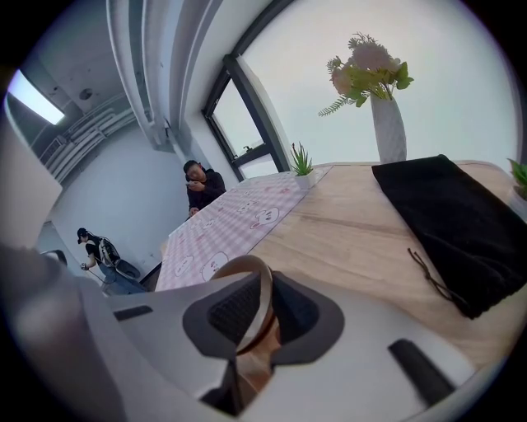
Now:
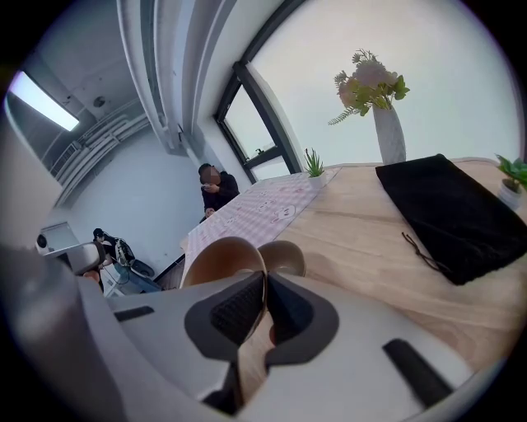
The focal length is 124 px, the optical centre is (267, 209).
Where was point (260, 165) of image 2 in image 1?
[248, 163]
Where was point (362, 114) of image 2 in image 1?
[358, 104]
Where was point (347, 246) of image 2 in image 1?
[339, 266]
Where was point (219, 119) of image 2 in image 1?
[207, 114]
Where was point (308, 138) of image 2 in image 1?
[298, 136]
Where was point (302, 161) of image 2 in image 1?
[290, 159]
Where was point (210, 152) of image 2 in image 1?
[197, 149]
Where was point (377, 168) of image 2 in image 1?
[374, 167]
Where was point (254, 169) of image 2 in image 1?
[241, 167]
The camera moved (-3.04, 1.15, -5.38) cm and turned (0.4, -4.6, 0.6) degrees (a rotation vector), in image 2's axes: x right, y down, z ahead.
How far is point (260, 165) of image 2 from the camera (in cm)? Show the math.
Match in image 1: (248, 163)
Lens distortion: small
Corrected for the turn = (248, 163) rotated by (-0.4, 4.6, -0.6) degrees = (258, 165)
Disparity in x = 258 - 260 = -2 px, too small to triangulate
Estimated depth ≈ 160.2 cm
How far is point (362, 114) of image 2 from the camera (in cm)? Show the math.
Match in image 1: (358, 104)
Lens distortion: too large to triangulate
Estimated depth ≈ 23.5 cm
